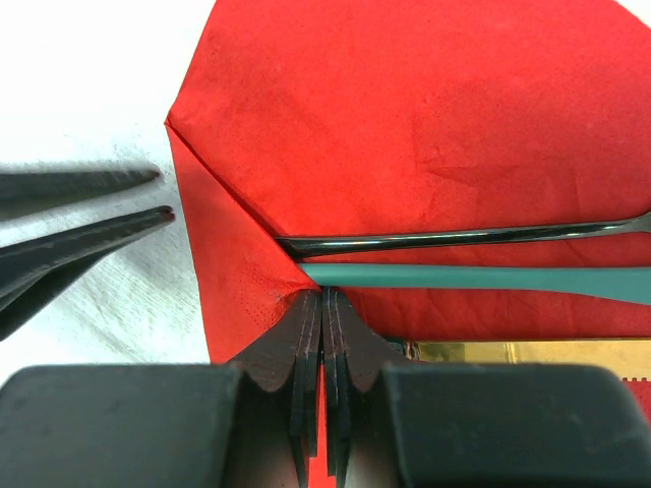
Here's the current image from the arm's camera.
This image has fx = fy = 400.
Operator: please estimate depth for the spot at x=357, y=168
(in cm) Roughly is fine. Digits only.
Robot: 13
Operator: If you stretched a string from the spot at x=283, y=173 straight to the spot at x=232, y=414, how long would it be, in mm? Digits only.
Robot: 118
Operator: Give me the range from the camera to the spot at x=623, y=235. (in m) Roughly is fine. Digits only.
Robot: 0.11
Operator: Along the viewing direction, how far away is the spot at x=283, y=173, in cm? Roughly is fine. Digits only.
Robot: 14
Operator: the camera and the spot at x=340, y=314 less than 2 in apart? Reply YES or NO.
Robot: NO
